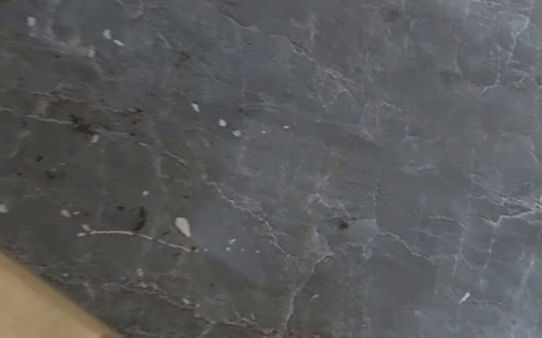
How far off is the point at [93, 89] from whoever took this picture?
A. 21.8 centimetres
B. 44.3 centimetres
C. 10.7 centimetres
A. 21.8 centimetres

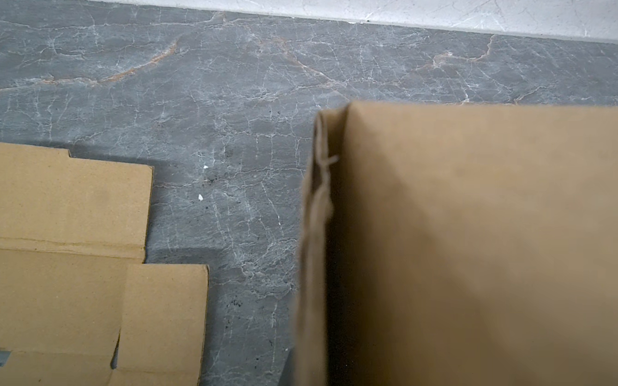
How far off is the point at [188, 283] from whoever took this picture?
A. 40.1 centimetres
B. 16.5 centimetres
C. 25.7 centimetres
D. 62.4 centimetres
B. 16.5 centimetres

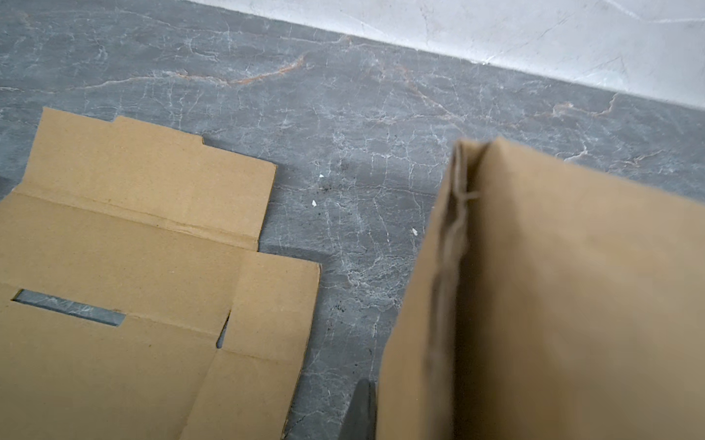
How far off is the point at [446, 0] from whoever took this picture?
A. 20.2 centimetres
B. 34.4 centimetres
B. 34.4 centimetres

